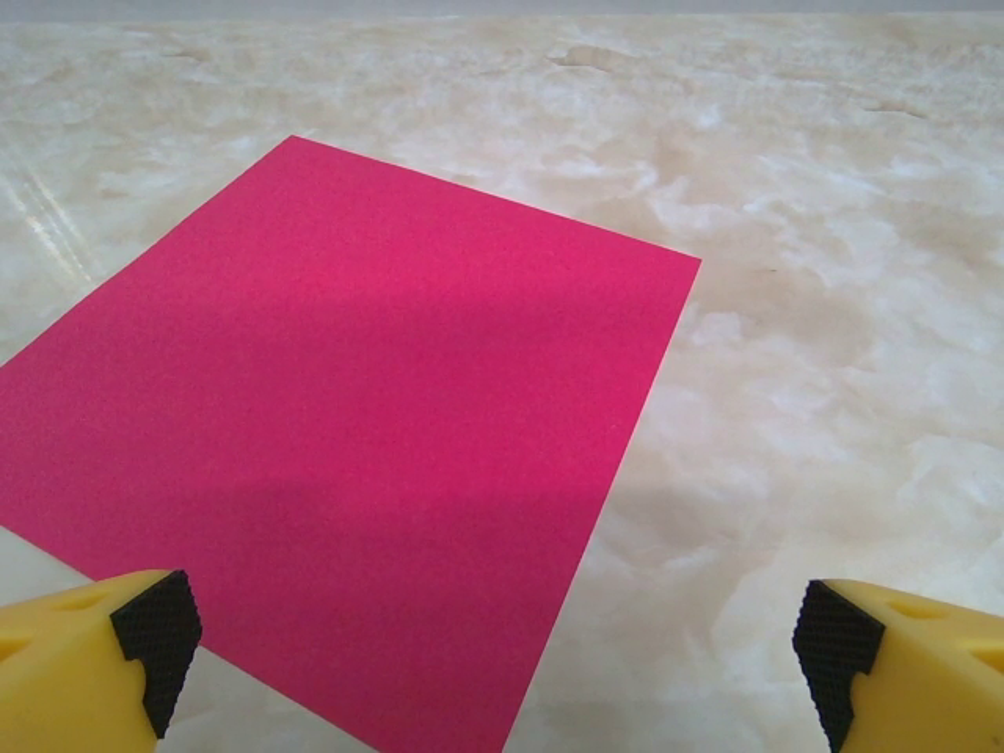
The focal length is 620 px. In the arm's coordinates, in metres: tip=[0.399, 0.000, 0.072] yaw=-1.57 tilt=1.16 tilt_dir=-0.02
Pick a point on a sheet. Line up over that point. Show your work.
Sheet: pixel (345, 455)
Where the gripper would land: (485, 702)
Gap right in the image: about -0.042 m
Gap up in the image: about 0.065 m
Image right, in the arm's axes = (cos(yaw), sin(yaw)) = (cos(-1.57), sin(-1.57)) = (0.001, -1.000)
Image up, in the arm's axes = (-sin(yaw), cos(yaw)) = (1.000, 0.001)
Move = gap right * image right + gap up * image up = -0.042 * (0.001, -1.000) + 0.065 * (1.000, 0.001) = (0.065, 0.042) m
New position = tip + move = (0.399, 0.000) + (0.065, 0.042) = (0.464, 0.042) m
Distance to move = sqrt(0.065^2 + 0.042^2) = 0.077 m
Already lined up (within 0.02 m)? 0.077 >= 0.02, so no
